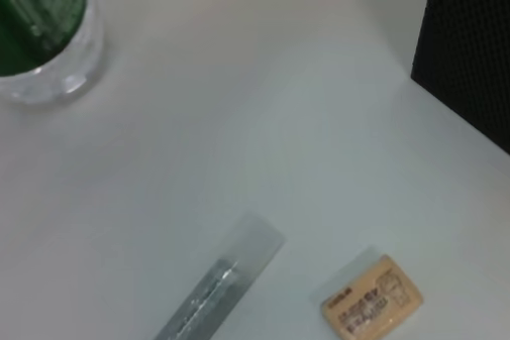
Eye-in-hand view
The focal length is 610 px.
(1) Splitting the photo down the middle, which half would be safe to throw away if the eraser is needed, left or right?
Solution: left
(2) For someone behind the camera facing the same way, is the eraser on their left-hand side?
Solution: no
